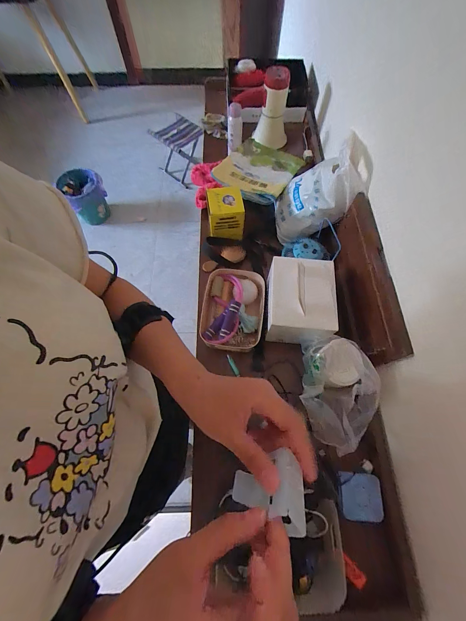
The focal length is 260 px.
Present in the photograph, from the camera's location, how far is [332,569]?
1.528ft

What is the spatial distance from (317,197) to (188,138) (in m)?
1.746

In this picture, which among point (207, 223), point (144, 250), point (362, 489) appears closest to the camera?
point (362, 489)

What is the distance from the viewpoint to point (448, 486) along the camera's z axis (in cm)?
47.4

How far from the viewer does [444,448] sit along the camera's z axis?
0.507m

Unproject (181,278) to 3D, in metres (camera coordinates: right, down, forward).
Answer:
(-0.351, -0.219, 1.783)

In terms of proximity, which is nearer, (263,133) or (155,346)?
(155,346)

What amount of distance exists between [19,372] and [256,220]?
723mm

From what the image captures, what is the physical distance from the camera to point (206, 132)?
3.428 feet

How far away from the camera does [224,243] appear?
29.85 inches

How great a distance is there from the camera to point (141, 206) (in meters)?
2.167

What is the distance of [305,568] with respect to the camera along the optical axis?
0.478m

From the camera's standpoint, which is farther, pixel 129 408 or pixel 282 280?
pixel 282 280

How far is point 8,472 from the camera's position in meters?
0.194

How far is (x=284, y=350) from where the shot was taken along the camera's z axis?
0.670 m

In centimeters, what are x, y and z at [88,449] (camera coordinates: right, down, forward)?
(-13.5, 13.0, 24.7)

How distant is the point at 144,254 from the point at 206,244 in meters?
1.229

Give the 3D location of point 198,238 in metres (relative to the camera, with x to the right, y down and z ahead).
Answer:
(-0.244, -0.503, 1.843)

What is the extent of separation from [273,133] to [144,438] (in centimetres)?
112.0

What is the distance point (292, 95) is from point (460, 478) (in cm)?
157.9

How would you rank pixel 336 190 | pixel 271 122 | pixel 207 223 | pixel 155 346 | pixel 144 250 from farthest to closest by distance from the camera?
1. pixel 144 250
2. pixel 271 122
3. pixel 207 223
4. pixel 336 190
5. pixel 155 346

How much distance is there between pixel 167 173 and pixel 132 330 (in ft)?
7.196

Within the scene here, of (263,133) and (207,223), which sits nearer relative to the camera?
(207,223)
